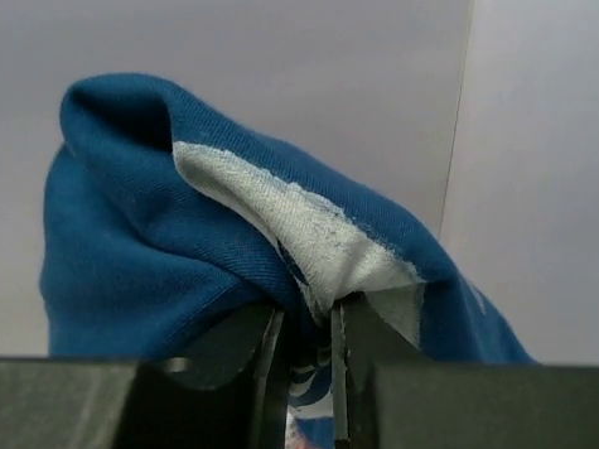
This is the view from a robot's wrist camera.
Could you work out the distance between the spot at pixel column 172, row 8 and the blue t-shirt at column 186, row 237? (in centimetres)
Around 26.3 centimeters, point to point.
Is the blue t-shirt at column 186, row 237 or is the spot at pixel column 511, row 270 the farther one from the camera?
The spot at pixel column 511, row 270, I'd say.
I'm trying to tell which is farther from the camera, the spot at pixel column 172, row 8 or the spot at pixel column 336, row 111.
It's the spot at pixel column 336, row 111.
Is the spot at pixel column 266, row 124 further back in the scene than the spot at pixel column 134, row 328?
Yes
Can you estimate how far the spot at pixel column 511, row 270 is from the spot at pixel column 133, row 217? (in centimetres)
I'd say 40.2 centimeters.
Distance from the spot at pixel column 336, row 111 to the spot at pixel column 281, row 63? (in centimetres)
6.2 centimeters
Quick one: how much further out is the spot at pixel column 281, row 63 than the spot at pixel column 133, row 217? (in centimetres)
25.5 centimeters.
